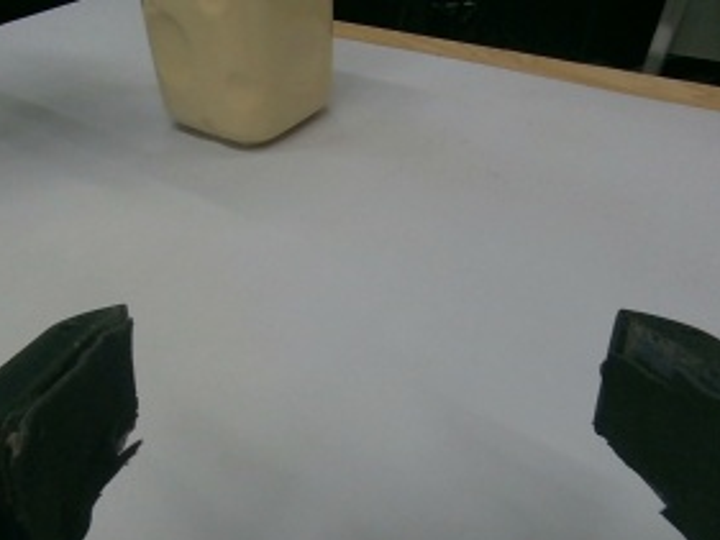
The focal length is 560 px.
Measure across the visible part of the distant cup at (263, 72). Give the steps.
Physical size ≈ 9.8 cm
Edges: (157, 72), (331, 72)
Apparent size = 331 - 157 = 174 px
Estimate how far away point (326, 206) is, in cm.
26.7
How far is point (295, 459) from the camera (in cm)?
16.7
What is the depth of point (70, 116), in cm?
35.9
